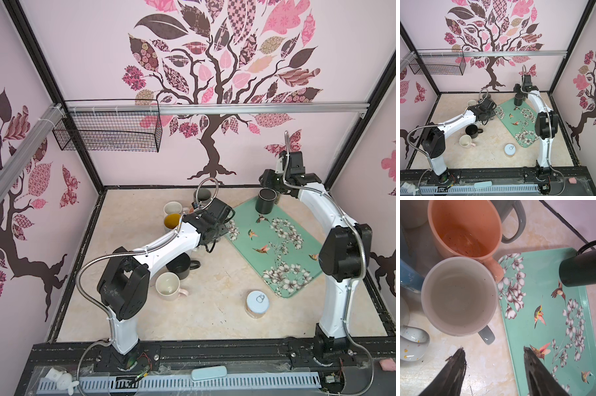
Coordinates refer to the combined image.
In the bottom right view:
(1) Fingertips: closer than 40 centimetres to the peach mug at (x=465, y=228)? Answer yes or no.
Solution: Yes
